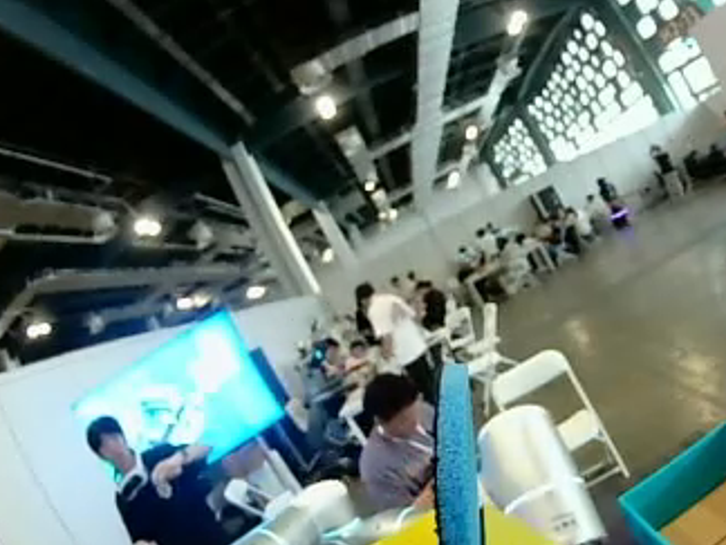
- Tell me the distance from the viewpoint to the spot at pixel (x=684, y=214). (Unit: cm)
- I'd say 610.8 cm.
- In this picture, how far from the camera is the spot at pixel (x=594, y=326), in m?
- Depth: 4.542 m.
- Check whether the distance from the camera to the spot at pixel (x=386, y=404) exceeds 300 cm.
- no
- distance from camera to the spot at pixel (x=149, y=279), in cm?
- Roughly 691.5 cm from the viewpoint.
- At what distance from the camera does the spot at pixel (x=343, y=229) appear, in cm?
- About 866.0 cm from the camera.
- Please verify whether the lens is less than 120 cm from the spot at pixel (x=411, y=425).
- no
